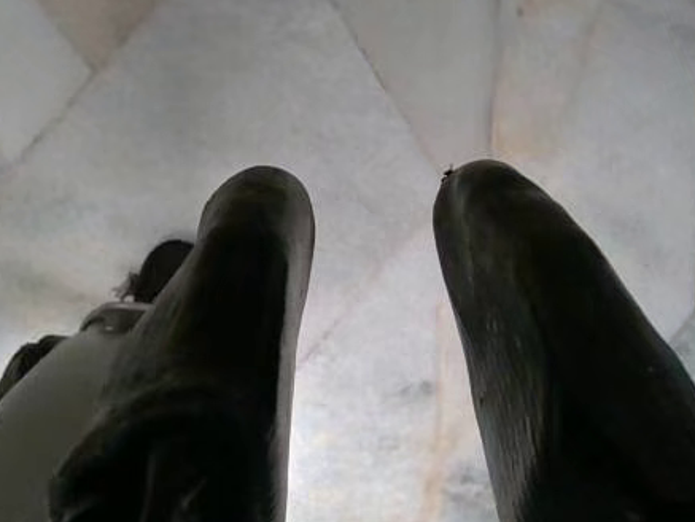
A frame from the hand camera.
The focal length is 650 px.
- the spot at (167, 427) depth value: 10 cm
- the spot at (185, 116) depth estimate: 62 cm
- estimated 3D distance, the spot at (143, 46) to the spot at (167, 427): 59 cm
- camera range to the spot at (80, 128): 60 cm
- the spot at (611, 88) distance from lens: 72 cm
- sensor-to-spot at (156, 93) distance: 62 cm
